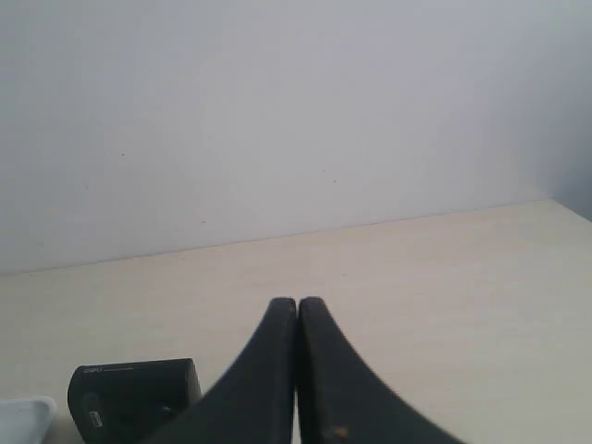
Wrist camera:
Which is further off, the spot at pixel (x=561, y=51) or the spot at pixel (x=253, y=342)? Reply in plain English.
The spot at pixel (x=561, y=51) is further.
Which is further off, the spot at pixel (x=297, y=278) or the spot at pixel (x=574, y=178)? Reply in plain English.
The spot at pixel (x=574, y=178) is further.
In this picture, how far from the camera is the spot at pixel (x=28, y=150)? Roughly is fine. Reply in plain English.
Depth: 61 cm.
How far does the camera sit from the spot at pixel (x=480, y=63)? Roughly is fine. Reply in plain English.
61 cm from the camera.
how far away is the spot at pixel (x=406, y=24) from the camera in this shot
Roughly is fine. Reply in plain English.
It's roughly 58 cm from the lens.
